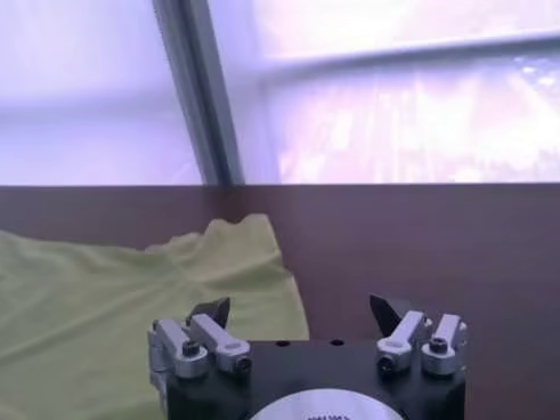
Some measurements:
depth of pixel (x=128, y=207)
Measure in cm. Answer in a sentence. The estimated depth of pixel (x=128, y=207) from the camera is 69.2 cm.
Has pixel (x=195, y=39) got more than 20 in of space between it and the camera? yes
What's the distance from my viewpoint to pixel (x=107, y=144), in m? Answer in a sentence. Pixel (x=107, y=144) is at a depth of 0.830 m.
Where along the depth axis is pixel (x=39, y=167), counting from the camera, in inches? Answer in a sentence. In camera coordinates, pixel (x=39, y=167) has a depth of 34.8 in.
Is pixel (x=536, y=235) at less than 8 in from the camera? no
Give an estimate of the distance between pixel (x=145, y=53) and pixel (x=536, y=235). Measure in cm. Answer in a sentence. As the crow flies, pixel (x=145, y=53) to pixel (x=536, y=235) is 71.9 cm.
